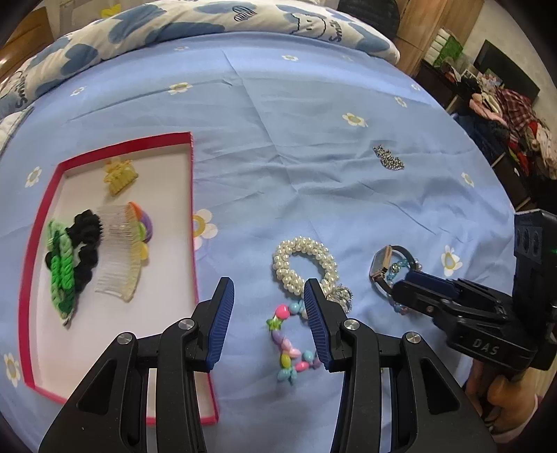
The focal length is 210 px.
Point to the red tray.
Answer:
[168,232]

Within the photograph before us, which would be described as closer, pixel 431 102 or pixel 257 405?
pixel 257 405

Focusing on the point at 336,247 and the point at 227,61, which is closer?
the point at 336,247

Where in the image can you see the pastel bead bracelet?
(288,345)

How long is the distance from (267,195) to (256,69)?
13.86 inches

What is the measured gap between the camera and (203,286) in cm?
17.1

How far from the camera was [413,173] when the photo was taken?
293mm

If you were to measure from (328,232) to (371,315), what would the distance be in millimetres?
93

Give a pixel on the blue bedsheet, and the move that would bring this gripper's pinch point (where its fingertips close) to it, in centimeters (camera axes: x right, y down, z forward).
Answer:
(296,146), offset (3.7, -14.5, 14.0)

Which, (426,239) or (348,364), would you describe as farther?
(426,239)

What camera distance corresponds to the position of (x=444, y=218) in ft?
0.84

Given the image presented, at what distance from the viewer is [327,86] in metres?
0.39

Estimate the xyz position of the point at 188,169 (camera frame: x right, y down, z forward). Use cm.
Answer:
(-9.2, -6.9, 22.9)

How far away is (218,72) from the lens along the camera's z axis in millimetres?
353

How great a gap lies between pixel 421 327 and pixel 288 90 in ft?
1.40

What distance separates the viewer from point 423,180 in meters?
0.28

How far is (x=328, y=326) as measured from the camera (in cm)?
7.8

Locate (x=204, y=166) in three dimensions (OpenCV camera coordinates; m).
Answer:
(-0.075, -0.074, 0.235)

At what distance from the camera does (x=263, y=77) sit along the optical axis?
36.0 centimetres

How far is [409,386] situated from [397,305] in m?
0.17
